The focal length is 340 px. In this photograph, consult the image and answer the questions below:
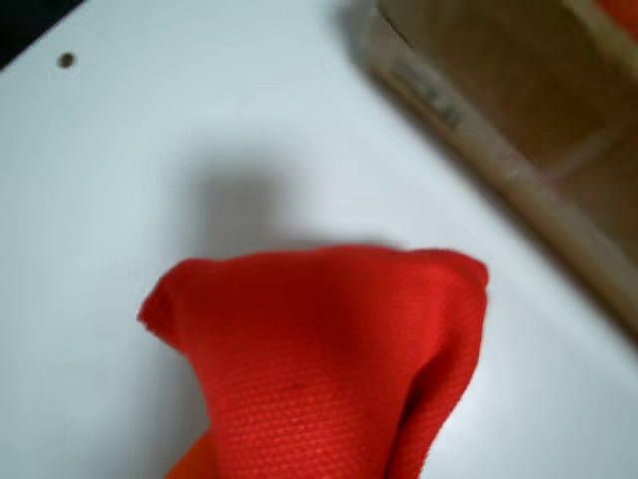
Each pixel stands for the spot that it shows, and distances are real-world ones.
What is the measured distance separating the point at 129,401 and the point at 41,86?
0.137 metres

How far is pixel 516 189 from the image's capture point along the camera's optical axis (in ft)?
0.387

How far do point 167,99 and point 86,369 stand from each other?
11.3 centimetres

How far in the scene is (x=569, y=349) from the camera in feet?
0.419

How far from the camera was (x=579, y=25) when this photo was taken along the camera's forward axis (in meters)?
0.064

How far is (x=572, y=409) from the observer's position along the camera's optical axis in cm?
12.6

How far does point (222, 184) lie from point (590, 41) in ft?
0.387

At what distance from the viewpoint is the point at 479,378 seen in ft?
0.421

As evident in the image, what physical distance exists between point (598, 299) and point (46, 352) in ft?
0.698

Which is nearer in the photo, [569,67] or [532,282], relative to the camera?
[569,67]

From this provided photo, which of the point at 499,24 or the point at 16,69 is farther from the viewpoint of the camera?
the point at 16,69

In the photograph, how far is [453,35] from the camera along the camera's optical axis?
0.297 ft

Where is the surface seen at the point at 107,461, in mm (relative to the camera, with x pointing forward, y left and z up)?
(133, 81, -84)

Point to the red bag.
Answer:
(329, 370)

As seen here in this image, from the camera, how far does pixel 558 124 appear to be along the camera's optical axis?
82 mm

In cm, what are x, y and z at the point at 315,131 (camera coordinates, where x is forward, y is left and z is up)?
(14.0, 0.0, 4.6)

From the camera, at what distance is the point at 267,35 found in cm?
14.4
